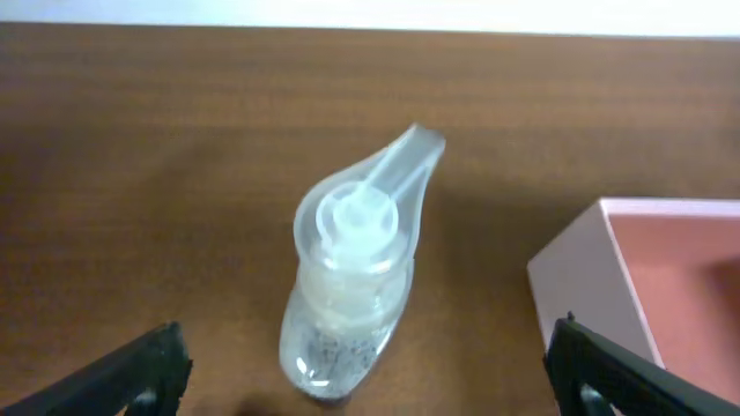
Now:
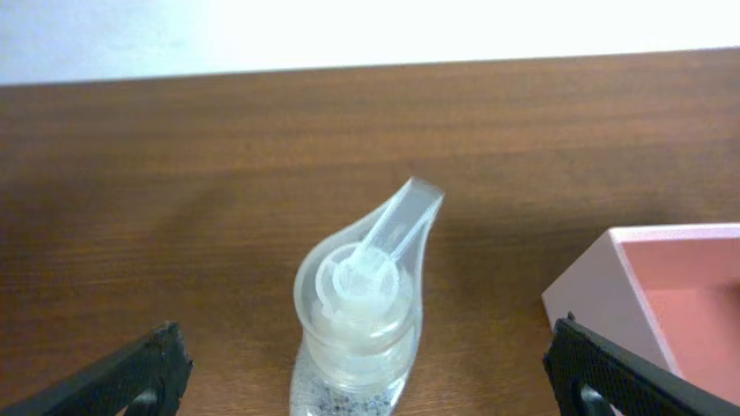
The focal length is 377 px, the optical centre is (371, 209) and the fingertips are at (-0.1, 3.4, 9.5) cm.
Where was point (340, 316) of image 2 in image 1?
[339, 249]
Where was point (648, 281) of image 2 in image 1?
[632, 256]
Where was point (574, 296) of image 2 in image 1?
[558, 269]
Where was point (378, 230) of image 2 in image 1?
[379, 171]
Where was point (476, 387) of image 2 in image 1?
[457, 347]
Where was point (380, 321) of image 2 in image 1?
[377, 256]
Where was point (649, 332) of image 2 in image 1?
[633, 310]
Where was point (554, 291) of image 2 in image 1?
[538, 262]
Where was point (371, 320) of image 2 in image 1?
[369, 255]
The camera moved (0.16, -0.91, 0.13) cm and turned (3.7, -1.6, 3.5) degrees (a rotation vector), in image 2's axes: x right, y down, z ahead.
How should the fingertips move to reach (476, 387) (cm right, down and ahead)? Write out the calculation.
Same point in image 1: (457, 347)
Lens distortion: small, but the parallax is too slight for a reliable depth
Depth ≈ 23.8 cm
Right of the camera ≈ 6.8 cm
Down from the camera ≈ 11.4 cm
From the fingertips = (right, down, depth) − fingertips = (6.8, 11.4, 23.8) − (-0.1, 3.4, 9.5) = (6.9, 8.0, 14.3) cm
Between the fingers? no
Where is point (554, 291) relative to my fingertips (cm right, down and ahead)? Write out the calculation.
Same point in image 1: (538, 262)
Lens distortion: small
With the camera's turn undone = (538, 262) rotated by (-3.7, 1.6, -3.5) degrees = (556, 277)
Parallax in y = 277 − 291 = -14 px
Pixels from centre = 277 − 209 = 68 px
Depth = (focal length × move down − pixels from centre × move ahead) / parallax = (377 × (-0.91) − 68 × 0.13) / (-14) = (-343.07 − 8.84) / (-14) = -351.91 / (-14) = 25.1 cm
Right of the camera ≈ 12.3 cm
Down from the camera ≈ 5.6 cm
From the fingertips = (right, down, depth) − fingertips = (12.3, 5.6, 25.1) − (-0.1, 3.4, 9.5) = (12.4, 2.2, 15.6) cm
Between the fingers? no
